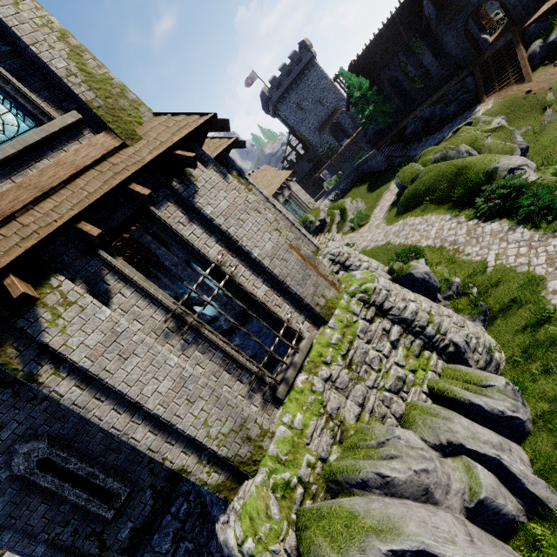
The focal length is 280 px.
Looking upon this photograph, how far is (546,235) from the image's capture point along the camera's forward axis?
10.4 m

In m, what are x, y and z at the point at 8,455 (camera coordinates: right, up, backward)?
(-5.98, -3.92, -6.17)

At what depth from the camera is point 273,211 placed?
38.0ft

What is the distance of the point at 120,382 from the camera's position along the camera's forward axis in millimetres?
4855

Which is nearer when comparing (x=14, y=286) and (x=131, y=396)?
(x=14, y=286)

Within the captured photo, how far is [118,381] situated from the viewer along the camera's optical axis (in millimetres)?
4848

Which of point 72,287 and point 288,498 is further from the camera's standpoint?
point 288,498

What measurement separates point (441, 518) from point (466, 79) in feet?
112

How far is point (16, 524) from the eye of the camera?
5.98 m

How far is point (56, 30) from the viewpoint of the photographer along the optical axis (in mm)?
6195

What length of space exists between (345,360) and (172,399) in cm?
413

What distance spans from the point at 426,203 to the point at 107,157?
17372 millimetres

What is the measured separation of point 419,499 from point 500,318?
691cm

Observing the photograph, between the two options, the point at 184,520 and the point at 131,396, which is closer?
the point at 131,396

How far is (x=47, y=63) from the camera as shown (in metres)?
5.43

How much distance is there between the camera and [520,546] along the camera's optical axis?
579 cm

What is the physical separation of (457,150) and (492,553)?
2163 centimetres

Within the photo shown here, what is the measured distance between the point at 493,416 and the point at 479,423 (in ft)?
1.22

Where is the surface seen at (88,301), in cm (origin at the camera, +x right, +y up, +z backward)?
(-336, -41, -491)

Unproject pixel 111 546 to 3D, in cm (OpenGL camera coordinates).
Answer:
(-397, -639, -663)

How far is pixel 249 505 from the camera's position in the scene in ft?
17.1

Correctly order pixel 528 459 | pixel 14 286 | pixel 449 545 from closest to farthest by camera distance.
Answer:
1. pixel 14 286
2. pixel 449 545
3. pixel 528 459

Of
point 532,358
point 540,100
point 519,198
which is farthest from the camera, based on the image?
point 540,100
